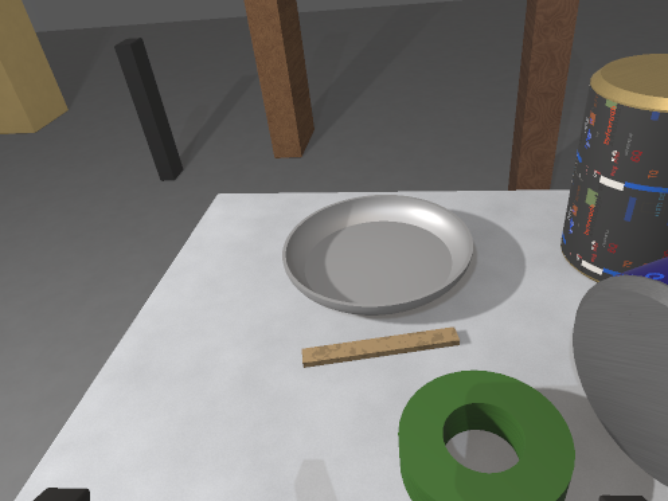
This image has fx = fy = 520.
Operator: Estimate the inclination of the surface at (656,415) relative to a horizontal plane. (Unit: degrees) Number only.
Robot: 90
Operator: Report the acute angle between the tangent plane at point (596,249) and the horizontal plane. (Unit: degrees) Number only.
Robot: 90
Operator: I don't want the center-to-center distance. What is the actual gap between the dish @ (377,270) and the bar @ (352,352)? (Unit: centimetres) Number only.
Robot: 1.2
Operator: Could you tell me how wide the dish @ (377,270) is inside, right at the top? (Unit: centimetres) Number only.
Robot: 11.2
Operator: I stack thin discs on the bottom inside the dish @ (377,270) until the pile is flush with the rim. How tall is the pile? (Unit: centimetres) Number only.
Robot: 1.4
